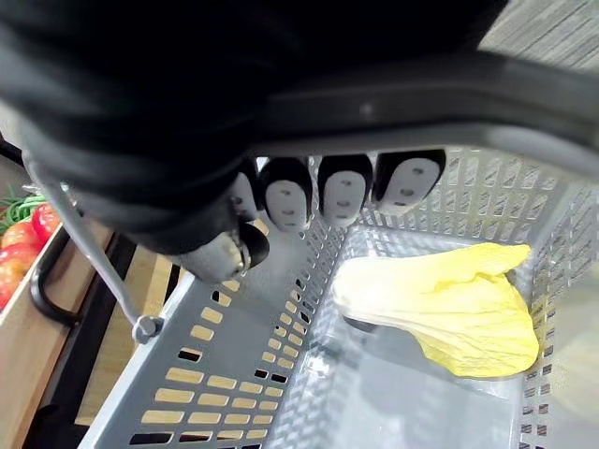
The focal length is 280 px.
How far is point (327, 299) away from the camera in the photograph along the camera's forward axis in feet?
1.084

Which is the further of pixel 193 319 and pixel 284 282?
pixel 284 282

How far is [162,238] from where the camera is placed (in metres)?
0.073

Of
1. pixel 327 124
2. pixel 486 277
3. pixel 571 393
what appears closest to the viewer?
pixel 327 124

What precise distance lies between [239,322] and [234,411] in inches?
2.95

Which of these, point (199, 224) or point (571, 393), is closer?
point (199, 224)

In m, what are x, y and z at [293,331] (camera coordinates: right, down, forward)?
(0.001, 0.096, 0.281)

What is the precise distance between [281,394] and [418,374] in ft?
0.442

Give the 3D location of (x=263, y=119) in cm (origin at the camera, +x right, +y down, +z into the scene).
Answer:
(-0.6, -2.5, 6.0)

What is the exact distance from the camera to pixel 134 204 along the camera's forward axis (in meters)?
0.063

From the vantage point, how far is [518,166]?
21.7 cm

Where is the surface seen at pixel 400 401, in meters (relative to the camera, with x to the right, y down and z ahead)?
(0.100, 0.154, 0.262)

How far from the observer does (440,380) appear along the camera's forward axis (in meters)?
0.257

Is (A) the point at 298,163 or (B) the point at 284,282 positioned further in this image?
(B) the point at 284,282

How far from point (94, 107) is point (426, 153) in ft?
0.247

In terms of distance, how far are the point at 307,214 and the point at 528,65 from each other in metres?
0.069

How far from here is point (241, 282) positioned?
0.197 m

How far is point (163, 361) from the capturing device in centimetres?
14.7

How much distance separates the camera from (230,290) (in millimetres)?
189

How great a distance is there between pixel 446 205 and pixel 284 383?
239 mm

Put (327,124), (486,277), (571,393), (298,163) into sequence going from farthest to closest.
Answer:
(486,277)
(571,393)
(298,163)
(327,124)

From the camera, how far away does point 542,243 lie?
25.1 cm
